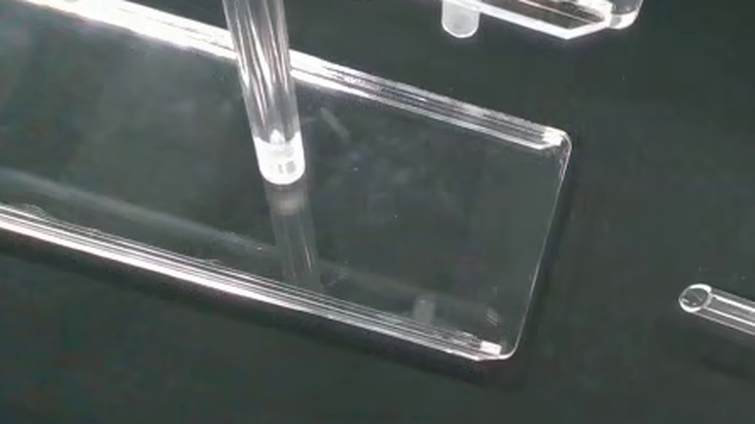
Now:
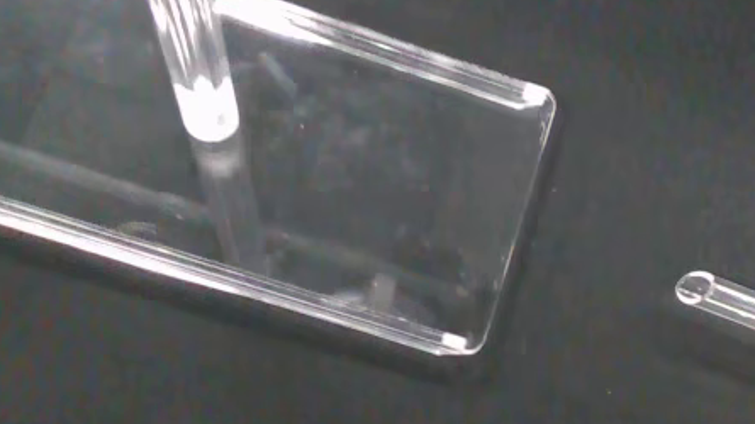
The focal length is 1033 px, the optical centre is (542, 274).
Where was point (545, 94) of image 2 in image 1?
[562, 136]
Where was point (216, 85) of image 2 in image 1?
[288, 138]
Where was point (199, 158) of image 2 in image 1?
[270, 198]
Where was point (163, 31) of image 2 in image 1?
[248, 93]
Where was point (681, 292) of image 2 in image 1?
[683, 302]
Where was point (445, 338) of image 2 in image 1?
[482, 345]
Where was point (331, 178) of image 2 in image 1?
[381, 212]
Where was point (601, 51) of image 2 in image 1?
[609, 97]
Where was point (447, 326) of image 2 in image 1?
[483, 335]
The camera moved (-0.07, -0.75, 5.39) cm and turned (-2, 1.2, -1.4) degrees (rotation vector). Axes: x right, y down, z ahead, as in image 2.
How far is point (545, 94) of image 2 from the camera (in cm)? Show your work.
Match in image 1: (562, 136)
Lens distortion: small
Without the rotation = (562, 136) rotated by (2, -1.2, 1.4) degrees = (544, 99)
Disparity in y = 99 - 94 = 5 px, too small to triangulate
Depth by eye ≈ 34.8 cm
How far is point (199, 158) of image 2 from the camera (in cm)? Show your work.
Match in image 1: (270, 198)
Lens distortion: small
Without the rotation = (270, 198) rotated by (2, -1.2, 1.4) degrees = (248, 154)
Disparity in x = 248 - 199 = 49 px
Pixels from centre = 248 - 542 = -294 px
Depth = (focal length * move right - pixels from centre * move ahead) / disparity = (1033 * (-0.07) - (-294) * 5.39) / 49 = (-72.31 - (-1584.66)) / 49 = 1512.35 / 49 = 30.9 cm
